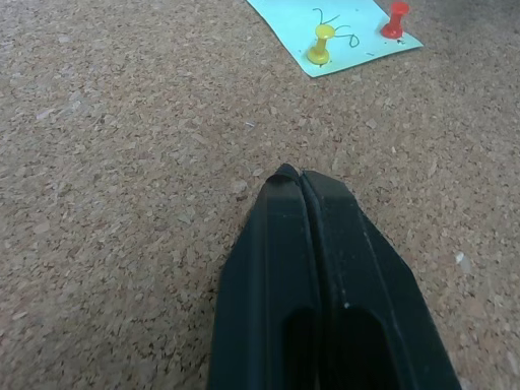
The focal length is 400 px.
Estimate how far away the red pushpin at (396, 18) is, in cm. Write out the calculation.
Actual size ≈ 1.4 cm
Opposite edges: (389, 38), (404, 2)
Size in the image = √((404 - 389)² + (38 - 2)²) = 39 px
Depth = focal length · actual size / size in the image = 400 · 1.4 / 39 = 14.4 cm
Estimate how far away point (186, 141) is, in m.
0.113
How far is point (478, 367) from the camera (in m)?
0.083
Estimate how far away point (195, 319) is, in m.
0.083
